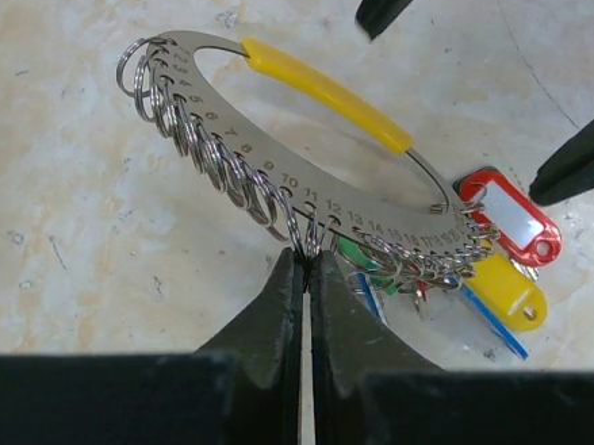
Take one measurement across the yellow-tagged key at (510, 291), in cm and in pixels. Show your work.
Physical size ~ 2.0 cm
Edge pixels: (491, 310), (525, 278)
Size in the image = sqrt((525 - 491)**2 + (310 - 278)**2) = 47 px
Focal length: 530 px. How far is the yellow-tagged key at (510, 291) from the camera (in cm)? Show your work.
Distance = focal length * physical size / size in the image = 530 * 2.0 / 47 = 22.6 cm
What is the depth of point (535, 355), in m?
0.214
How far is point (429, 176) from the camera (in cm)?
23.7
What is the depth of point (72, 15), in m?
0.289
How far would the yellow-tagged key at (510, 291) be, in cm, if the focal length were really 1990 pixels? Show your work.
Distance = focal length * physical size / size in the image = 1990 * 2.0 / 47 = 84.7 cm
